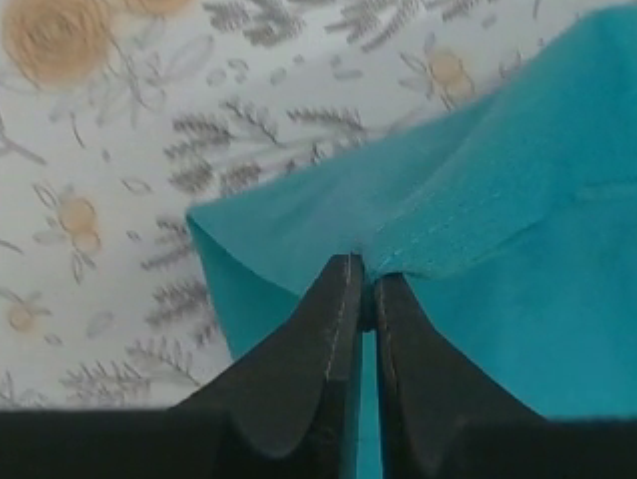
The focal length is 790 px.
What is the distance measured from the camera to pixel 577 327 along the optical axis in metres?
0.261

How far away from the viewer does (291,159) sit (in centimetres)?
27.0

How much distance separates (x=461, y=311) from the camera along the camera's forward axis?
0.258m

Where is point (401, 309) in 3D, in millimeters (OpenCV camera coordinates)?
(12, 10, 115)

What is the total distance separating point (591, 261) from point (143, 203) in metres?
0.155

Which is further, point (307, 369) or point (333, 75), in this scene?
point (333, 75)

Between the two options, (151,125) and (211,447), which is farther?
(151,125)

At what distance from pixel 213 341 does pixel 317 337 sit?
183mm

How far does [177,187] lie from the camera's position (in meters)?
0.277

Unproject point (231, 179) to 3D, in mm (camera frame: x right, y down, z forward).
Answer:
(-30, -21, 274)

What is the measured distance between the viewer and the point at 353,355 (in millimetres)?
100

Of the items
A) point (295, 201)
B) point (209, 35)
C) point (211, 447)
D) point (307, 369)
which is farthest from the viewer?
point (209, 35)

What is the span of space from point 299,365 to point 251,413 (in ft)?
0.049

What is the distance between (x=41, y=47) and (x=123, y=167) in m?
0.052

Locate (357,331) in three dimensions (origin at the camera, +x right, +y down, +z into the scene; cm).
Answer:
(0.6, 1.3, 11.0)

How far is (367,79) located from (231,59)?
0.048 meters

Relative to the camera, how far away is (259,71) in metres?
0.268

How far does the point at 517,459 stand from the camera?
0.032m

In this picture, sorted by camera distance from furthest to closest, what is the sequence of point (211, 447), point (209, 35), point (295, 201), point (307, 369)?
point (209, 35) → point (295, 201) → point (307, 369) → point (211, 447)

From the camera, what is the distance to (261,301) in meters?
0.256

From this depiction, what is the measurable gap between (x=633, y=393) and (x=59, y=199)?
210 millimetres

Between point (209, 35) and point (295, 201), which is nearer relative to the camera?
point (295, 201)

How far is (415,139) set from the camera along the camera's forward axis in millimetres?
253
